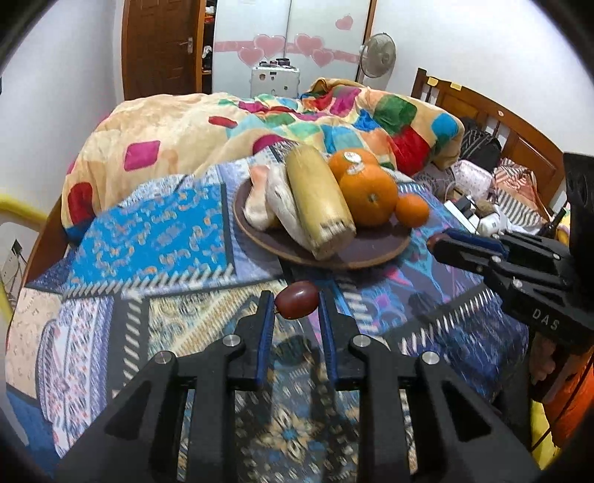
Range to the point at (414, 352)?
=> about 14.2 centimetres
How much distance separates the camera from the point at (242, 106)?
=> about 77.7 centimetres
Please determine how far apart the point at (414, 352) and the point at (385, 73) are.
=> about 203.2 centimetres
